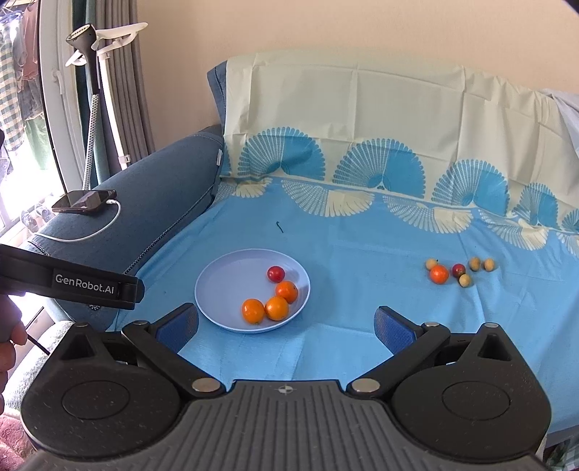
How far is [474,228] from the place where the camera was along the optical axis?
0.593 meters

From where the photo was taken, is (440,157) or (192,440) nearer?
(192,440)

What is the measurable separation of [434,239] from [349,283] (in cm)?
26.1

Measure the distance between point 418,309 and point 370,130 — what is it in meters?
0.497

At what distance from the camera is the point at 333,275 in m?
0.498

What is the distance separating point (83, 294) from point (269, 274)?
1.190 ft

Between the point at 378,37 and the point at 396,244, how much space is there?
25.03 inches

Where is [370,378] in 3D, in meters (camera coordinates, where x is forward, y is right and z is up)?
(0.060, 0.021, -0.034)

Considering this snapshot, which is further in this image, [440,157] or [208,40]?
[208,40]

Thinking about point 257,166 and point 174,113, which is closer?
point 257,166

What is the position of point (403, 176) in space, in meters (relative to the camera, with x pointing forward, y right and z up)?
(0.703, 0.331, 0.189)

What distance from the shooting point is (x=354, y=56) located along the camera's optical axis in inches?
23.63

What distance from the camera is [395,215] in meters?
0.655

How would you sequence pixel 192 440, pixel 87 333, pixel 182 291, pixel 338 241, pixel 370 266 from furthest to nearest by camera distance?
pixel 338 241
pixel 370 266
pixel 182 291
pixel 87 333
pixel 192 440

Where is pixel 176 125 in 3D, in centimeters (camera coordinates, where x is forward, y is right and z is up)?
(100.4, -46.8, 50.0)

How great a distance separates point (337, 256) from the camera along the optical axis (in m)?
0.542

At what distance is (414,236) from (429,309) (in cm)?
21.9

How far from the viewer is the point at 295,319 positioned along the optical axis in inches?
16.38

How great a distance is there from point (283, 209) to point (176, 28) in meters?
0.871

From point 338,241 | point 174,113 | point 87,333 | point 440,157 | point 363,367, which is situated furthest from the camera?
point 174,113

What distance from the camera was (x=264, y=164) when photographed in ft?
2.505

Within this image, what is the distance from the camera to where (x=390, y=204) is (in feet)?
2.277

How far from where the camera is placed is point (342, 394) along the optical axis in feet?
0.179
